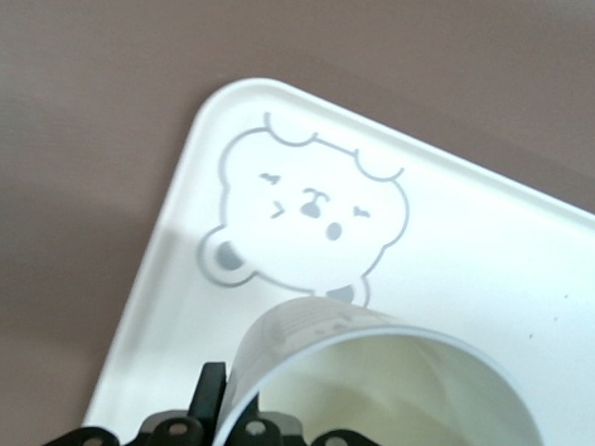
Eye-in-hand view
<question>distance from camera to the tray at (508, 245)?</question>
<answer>Approximately 28 cm.</answer>
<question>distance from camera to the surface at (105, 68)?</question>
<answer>Approximately 23 cm.</answer>
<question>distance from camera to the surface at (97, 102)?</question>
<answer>Approximately 23 cm.</answer>
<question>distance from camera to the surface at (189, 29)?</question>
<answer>Approximately 24 cm.</answer>
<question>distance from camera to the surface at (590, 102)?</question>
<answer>Approximately 28 cm.</answer>
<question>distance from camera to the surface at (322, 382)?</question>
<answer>Approximately 19 cm.</answer>
